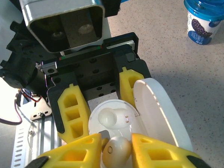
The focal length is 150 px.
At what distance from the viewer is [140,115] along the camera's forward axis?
11.1 centimetres

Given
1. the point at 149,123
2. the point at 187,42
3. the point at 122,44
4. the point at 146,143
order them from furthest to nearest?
1. the point at 187,42
2. the point at 122,44
3. the point at 149,123
4. the point at 146,143

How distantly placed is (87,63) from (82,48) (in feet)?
0.07

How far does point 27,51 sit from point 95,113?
16.7 centimetres

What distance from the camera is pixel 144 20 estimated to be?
0.45 meters

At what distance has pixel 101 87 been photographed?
0.17 meters

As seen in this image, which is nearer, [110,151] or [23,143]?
[110,151]

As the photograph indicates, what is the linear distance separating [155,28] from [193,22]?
12.1 cm

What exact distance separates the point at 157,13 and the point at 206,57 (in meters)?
0.21

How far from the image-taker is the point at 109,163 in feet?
0.27

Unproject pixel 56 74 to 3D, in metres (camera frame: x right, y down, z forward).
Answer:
(-0.052, -0.009, 0.138)

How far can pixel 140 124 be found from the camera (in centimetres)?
10.9

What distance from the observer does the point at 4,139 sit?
15.71 inches

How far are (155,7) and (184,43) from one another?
17.3 cm

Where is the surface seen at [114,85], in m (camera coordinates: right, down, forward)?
(0.003, 0.002, 0.170)

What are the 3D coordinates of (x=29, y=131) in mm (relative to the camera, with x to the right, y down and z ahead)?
(-217, 124, 382)

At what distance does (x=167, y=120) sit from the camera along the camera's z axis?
7.4cm

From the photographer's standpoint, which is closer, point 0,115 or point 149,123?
point 149,123

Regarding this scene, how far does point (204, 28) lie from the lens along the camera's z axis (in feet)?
1.00

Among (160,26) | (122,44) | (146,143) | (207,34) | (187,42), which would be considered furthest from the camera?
(160,26)

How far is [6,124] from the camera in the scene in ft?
1.38

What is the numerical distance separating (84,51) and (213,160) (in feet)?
0.93

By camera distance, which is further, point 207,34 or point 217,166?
point 207,34
